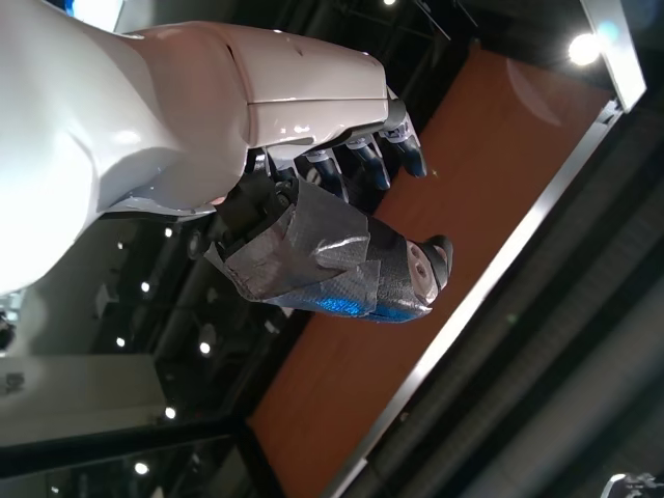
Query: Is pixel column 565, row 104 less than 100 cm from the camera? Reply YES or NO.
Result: YES
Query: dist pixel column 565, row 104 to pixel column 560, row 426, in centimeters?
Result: 248.2 cm
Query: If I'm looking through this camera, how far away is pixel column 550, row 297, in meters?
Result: 2.616 m
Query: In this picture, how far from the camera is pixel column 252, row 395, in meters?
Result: 0.938 m
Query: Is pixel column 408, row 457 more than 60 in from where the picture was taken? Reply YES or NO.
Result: YES
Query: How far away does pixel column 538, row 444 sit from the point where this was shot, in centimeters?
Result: 249.7 cm
